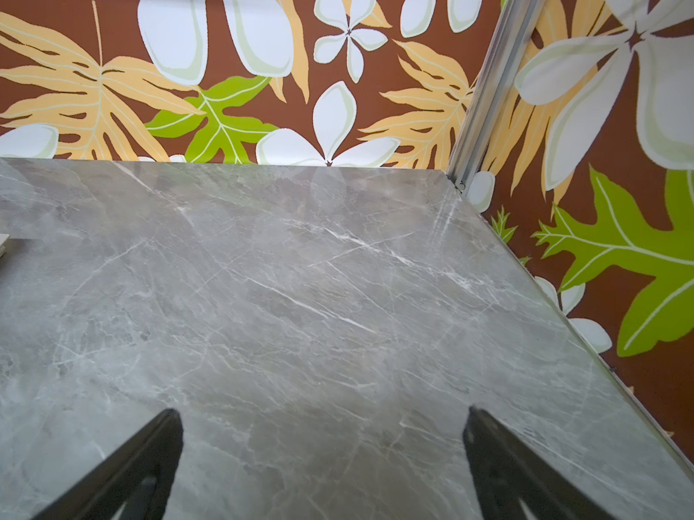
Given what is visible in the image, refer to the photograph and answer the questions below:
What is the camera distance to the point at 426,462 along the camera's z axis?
0.180 meters

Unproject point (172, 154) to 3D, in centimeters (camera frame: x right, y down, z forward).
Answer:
(-27.0, -15.3, 42.7)

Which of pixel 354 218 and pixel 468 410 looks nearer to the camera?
pixel 468 410

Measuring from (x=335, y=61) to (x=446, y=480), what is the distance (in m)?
0.437

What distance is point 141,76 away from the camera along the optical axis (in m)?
0.361

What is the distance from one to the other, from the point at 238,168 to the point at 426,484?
0.396 meters

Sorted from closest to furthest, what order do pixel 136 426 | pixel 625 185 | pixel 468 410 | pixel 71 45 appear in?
pixel 136 426 → pixel 468 410 → pixel 625 185 → pixel 71 45

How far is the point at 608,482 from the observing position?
189mm

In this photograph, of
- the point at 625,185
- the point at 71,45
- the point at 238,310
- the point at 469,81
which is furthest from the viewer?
the point at 469,81

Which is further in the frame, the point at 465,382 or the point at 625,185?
the point at 625,185

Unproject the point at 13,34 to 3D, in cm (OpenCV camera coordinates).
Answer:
(-39.7, -25.1, 31.1)

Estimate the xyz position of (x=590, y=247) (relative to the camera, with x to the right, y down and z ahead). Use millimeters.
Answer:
(248, -12, 323)

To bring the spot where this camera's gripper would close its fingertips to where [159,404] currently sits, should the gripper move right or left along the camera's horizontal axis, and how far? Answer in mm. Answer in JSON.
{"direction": "left", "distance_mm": 112}

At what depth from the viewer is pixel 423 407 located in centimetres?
20.4

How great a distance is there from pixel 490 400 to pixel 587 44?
35.2 cm

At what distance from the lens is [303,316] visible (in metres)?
0.241

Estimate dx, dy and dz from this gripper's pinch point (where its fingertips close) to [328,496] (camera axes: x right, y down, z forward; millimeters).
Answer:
(-3, 71, 65)

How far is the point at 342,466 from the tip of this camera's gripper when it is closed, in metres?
0.098

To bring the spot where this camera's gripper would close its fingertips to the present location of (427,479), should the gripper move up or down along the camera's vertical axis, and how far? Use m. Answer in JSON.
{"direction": "down", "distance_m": 0.068}

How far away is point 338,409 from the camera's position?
19.3 cm

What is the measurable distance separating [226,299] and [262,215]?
123 mm

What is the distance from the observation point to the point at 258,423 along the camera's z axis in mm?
179

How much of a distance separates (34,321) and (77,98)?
323mm

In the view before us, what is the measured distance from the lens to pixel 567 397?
0.739ft

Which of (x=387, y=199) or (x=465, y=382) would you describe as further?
(x=387, y=199)

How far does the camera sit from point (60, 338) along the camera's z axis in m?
0.192

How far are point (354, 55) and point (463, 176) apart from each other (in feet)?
0.812
